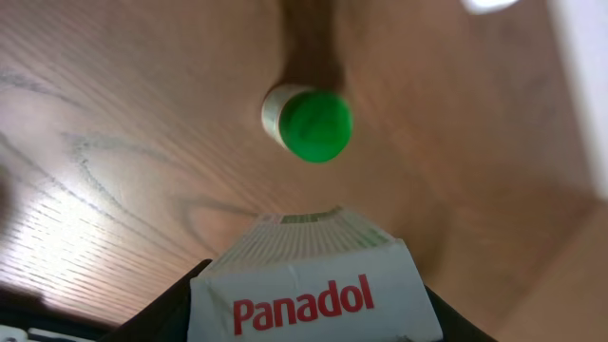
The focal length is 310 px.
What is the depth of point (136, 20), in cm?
26.5
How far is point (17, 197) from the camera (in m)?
0.27
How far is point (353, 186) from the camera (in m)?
0.44
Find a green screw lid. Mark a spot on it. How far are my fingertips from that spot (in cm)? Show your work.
Where the fingertips would meet: at (303, 280), depth ≈ 9.5 cm
Green screw lid: at (315, 120), depth ≈ 27.5 cm
Ahead = object depth - fingertip depth = 27.5 - 9.5 = 18.0 cm
Right of the fingertips ≈ 1.0 cm
Down from the fingertips ≈ -7.9 cm
Distance = √(ahead² + right² + down²) = √(18.0² + 1.0² + (-7.9)²) = 19.7 cm
